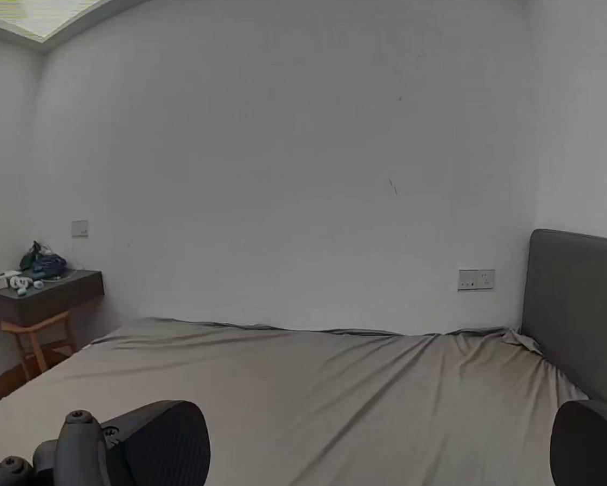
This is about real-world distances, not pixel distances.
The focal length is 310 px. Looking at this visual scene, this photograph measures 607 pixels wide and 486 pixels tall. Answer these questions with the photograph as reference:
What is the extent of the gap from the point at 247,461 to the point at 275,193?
102.7 cm

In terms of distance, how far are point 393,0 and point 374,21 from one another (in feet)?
0.536

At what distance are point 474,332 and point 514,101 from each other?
109.7 centimetres

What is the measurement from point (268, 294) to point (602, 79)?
160.2cm

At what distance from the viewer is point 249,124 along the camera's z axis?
132.8cm

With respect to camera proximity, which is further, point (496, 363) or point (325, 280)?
point (325, 280)

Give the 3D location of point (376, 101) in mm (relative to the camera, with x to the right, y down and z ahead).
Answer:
(283, -607, 1203)

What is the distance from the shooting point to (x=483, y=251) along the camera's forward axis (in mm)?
1177

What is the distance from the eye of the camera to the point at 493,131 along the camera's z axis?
43.54 inches

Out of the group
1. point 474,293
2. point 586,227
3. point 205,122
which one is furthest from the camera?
point 205,122

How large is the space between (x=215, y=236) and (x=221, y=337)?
455 millimetres

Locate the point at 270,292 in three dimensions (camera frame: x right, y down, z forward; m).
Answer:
(-0.155, 0.223, 1.397)

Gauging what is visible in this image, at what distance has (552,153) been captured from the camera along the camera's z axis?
958mm

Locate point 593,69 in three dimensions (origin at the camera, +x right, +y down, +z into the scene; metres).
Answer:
(0.951, -0.653, 0.620)

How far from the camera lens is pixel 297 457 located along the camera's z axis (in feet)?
1.987

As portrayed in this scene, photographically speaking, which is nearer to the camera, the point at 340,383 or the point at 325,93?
the point at 340,383

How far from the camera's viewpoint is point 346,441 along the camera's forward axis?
645mm

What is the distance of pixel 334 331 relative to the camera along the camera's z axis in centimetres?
135.3

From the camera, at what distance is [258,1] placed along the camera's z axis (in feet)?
4.115

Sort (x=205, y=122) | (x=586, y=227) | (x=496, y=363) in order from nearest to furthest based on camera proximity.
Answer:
(x=586, y=227), (x=496, y=363), (x=205, y=122)

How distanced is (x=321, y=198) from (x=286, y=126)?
0.352 meters

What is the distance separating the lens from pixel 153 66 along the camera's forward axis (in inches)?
55.29

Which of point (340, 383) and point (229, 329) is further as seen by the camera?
point (229, 329)
